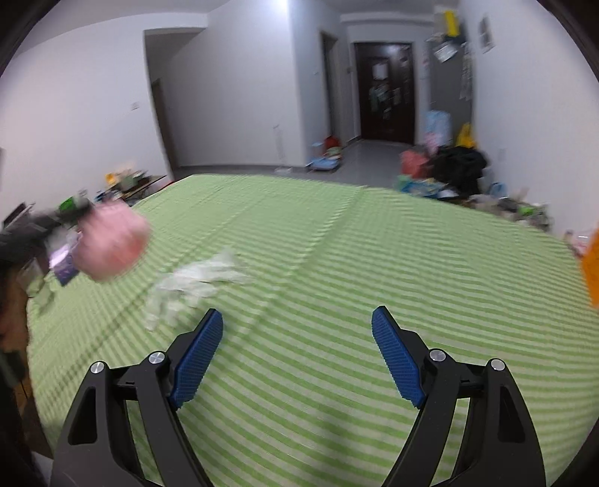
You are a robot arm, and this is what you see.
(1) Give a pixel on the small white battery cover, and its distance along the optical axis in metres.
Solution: I can't see the small white battery cover here.
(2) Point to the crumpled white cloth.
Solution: (x=195, y=284)
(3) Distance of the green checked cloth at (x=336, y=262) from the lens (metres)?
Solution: about 0.31 metres
